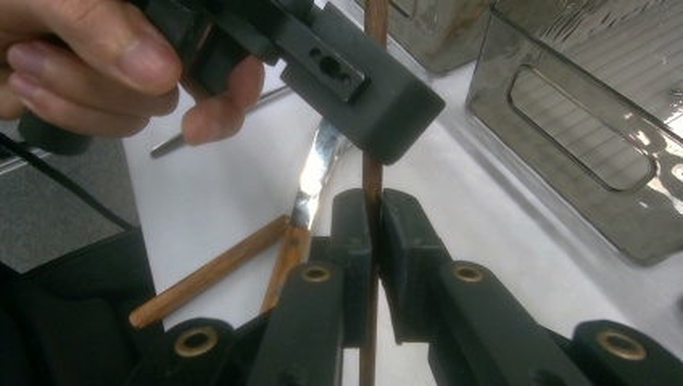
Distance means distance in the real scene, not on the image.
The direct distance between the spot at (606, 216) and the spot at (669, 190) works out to 3.9 cm.
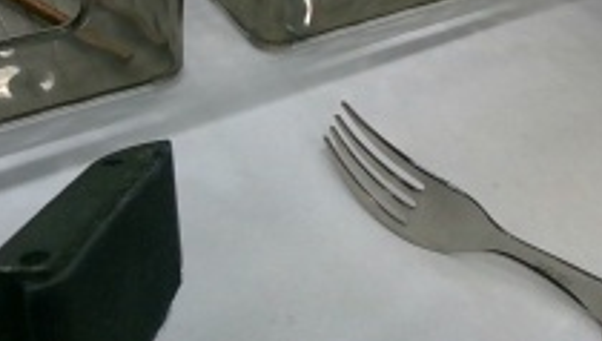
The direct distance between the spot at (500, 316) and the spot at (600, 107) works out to 12.0 cm.
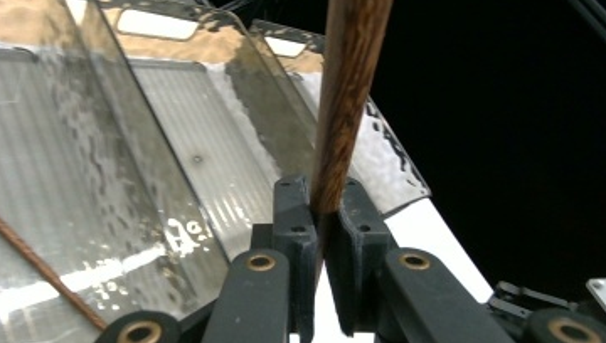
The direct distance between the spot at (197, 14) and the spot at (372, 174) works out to 29.7 cm.
